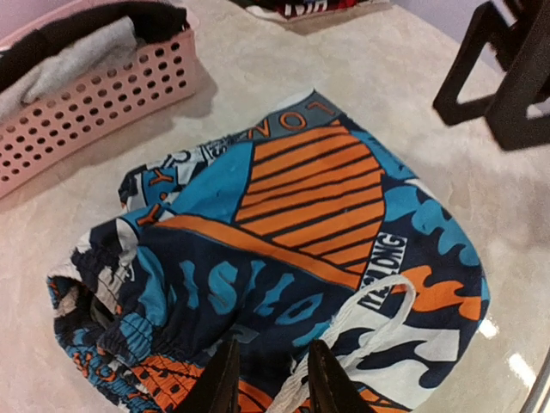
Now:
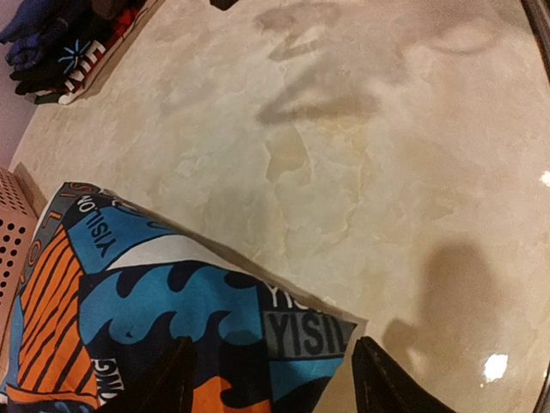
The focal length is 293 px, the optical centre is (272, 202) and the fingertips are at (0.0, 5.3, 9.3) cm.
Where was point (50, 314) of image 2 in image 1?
[327, 182]
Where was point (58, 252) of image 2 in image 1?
[345, 141]
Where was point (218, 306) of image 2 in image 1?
[462, 241]
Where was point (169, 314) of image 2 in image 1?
[441, 229]
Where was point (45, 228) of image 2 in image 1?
[311, 111]
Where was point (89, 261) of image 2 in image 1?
[389, 167]
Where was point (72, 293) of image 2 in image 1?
[373, 182]
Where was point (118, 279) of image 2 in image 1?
[414, 192]
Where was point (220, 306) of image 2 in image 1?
[463, 241]
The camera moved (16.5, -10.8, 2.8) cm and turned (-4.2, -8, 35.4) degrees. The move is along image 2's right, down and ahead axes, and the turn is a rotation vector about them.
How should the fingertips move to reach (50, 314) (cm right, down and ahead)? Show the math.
Match in image 1: (327, 182)
Lens distortion: too large to triangulate
Depth by eye ~ 12.7 cm
Right of the camera ~ -12.9 cm
Down from the camera ~ 6.5 cm
Offset = (right, down, depth) - fingertips = (-12.9, 6.5, 12.7) - (0.0, 5.3, 9.3) = (-12.9, 1.2, 3.4) cm
Is that point where the fingertips would close? no
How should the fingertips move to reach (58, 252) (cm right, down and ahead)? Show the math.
Match in image 1: (345, 141)
Lens distortion: too large to triangulate
Depth by eye ~ 14.4 cm
Right of the camera ~ -13.0 cm
Down from the camera ~ 3.1 cm
Offset = (right, down, depth) - fingertips = (-13.0, 3.1, 14.4) - (0.0, 5.3, 9.3) = (-13.0, -2.2, 5.1) cm
Is that point where the fingertips would close? no
